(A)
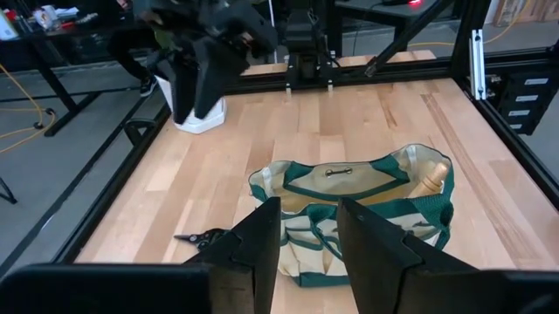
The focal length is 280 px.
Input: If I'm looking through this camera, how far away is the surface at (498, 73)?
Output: About 0.69 meters
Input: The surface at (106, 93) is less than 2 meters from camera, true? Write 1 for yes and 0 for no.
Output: 0
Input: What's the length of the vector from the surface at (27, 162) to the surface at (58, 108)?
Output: About 0.90 meters
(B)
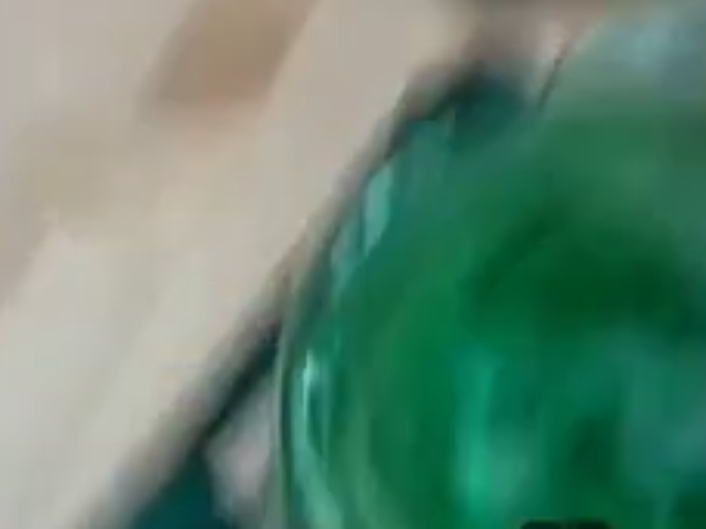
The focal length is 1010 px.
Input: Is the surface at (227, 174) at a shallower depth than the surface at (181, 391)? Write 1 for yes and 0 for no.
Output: 0
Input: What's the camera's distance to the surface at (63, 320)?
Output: About 0.34 meters
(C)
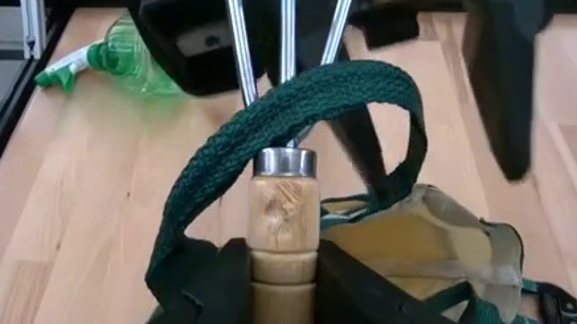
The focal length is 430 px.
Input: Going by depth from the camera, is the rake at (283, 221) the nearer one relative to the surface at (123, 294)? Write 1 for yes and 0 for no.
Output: 1
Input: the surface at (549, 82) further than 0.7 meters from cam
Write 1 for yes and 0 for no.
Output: 0
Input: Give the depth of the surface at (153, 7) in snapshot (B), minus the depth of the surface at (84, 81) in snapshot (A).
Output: -2.96 meters
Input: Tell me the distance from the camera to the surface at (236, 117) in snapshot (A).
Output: About 0.70 meters
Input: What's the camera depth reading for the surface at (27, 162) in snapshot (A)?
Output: About 2.28 meters
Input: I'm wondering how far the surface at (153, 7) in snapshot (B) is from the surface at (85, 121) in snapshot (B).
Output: About 0.07 meters
